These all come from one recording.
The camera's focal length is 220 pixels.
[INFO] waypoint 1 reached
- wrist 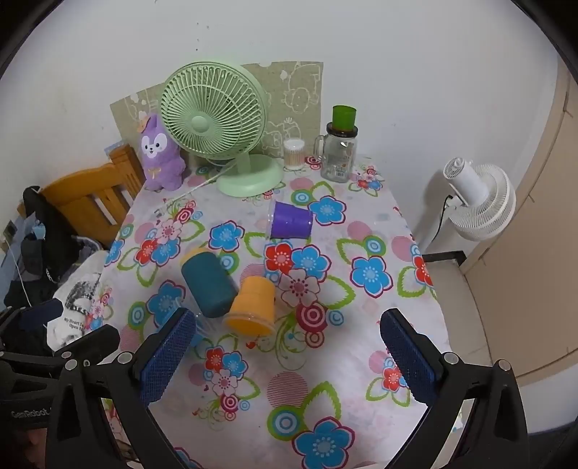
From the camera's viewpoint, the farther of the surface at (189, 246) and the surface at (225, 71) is the surface at (189, 246).
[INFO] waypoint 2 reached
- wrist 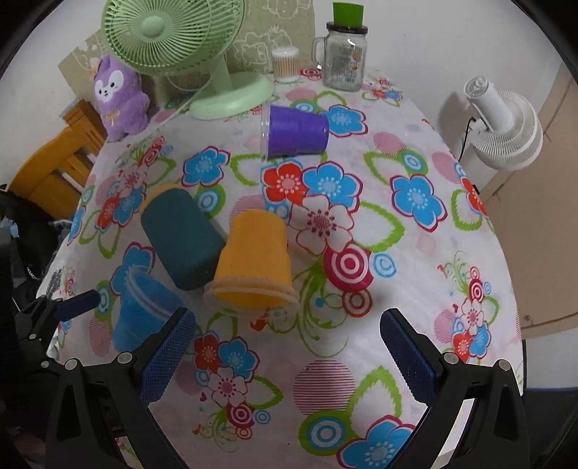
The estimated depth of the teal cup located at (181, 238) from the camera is 0.188 metres.
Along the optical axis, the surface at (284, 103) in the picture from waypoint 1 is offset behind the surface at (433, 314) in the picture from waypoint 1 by 0.170 metres.
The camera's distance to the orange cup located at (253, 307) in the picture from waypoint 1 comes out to 0.281 metres.
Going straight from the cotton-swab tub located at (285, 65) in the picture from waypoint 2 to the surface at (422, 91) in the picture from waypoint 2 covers 0.435 metres.
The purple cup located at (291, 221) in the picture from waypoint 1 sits 0.390 metres from the camera.
